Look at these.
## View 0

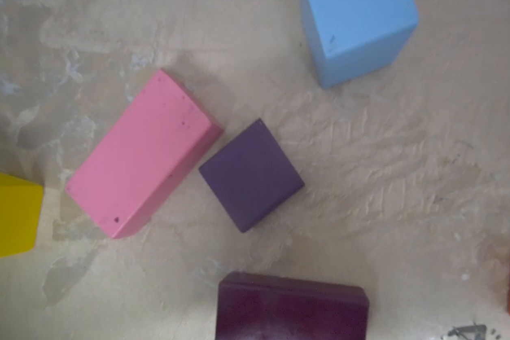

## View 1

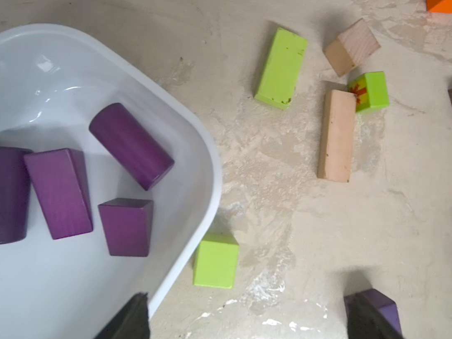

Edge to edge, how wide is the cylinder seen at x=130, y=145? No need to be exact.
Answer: That'd be about 0.03m.
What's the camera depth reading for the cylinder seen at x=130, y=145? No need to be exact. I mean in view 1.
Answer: 0.19m from the camera.
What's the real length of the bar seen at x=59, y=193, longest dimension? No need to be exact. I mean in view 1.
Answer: Somewhere around 0.06m.
